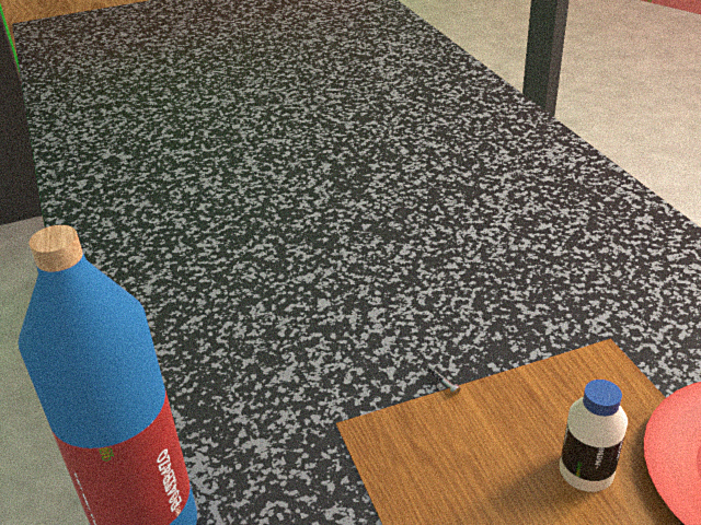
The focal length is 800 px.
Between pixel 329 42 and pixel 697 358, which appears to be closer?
pixel 697 358

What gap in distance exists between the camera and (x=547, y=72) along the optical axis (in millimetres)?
2157

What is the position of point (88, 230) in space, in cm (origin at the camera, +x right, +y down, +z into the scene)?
(-35.2, -4.3, 107.9)

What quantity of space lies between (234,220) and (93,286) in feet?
1.808

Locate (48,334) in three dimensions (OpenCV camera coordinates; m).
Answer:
(-0.200, 0.047, 0.531)

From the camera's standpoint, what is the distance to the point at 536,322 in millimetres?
897

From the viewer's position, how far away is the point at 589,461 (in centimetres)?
69.0

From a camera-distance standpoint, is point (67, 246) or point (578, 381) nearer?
point (67, 246)

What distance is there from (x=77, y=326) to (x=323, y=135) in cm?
78.3

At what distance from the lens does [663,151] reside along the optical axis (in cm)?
240.5

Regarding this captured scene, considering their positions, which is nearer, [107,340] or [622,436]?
[107,340]

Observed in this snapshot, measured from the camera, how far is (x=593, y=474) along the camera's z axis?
27.53 inches

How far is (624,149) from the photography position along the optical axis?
7.956 feet

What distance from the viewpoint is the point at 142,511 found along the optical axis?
63.5 centimetres

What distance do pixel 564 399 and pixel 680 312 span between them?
20.2cm

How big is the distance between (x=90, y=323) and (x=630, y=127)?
7.564 feet

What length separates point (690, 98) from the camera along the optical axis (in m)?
2.666
